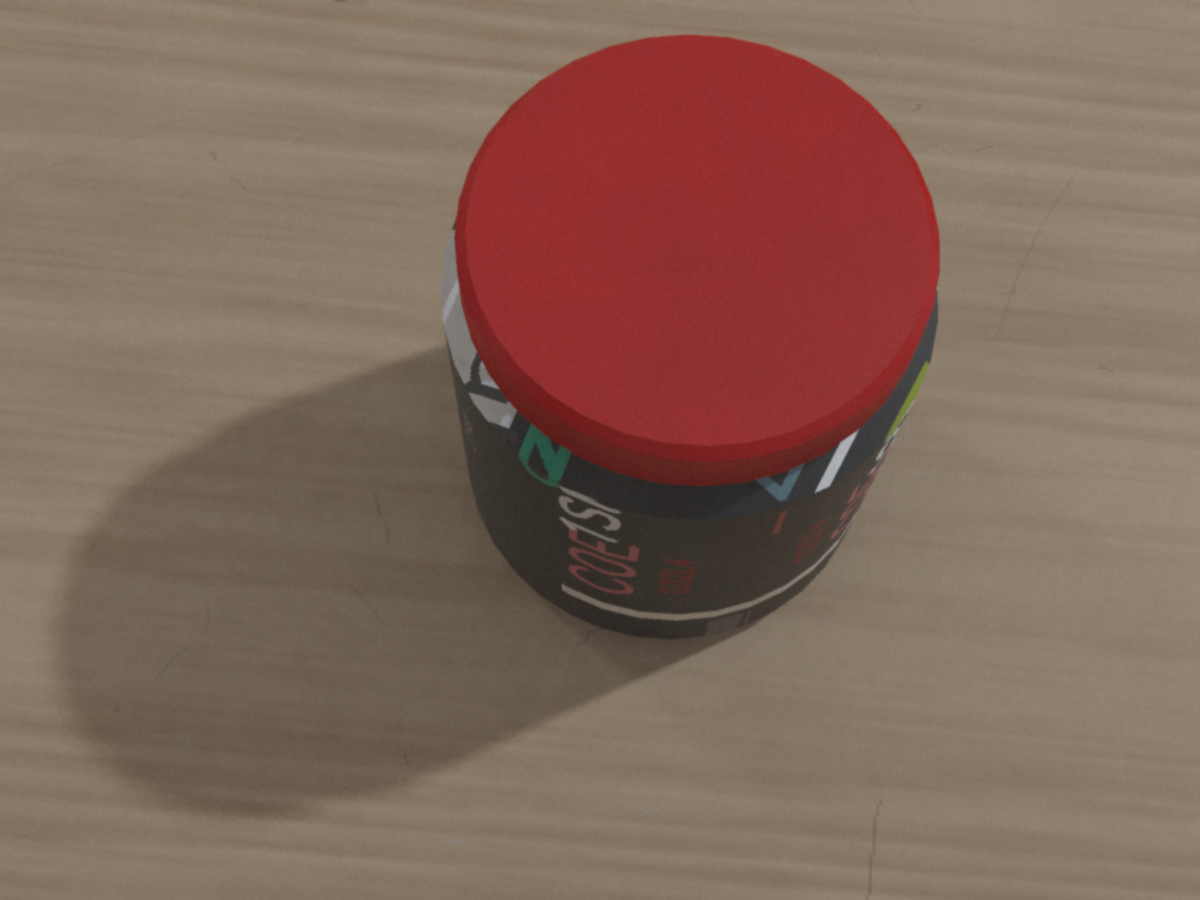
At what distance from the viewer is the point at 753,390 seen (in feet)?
0.826

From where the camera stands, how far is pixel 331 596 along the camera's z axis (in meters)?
0.346

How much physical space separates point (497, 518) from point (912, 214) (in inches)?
4.24

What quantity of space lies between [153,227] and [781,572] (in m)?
0.179

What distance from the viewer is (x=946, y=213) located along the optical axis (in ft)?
1.263

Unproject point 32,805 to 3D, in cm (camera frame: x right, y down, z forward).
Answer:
(-11.9, 7.5, 32.7)

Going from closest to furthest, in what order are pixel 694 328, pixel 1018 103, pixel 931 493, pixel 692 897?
pixel 694 328 → pixel 692 897 → pixel 931 493 → pixel 1018 103

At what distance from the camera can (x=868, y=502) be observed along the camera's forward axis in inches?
14.02

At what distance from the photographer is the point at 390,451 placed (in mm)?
359

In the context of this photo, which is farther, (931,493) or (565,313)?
(931,493)

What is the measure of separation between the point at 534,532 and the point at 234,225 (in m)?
0.131

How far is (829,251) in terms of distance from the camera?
262mm

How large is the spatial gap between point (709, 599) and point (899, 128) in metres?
0.149

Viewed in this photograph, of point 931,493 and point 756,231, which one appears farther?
point 931,493

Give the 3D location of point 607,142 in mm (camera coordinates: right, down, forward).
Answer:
(1, -53, 269)

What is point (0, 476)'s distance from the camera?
0.355m

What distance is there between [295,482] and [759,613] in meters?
0.110

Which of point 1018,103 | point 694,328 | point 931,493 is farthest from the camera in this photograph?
point 1018,103

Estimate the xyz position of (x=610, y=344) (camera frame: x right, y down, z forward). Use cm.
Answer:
(0.2, -1.7, 25.4)

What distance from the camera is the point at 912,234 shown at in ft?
0.863

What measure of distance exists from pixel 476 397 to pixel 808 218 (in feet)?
0.213

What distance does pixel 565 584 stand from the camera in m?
0.320
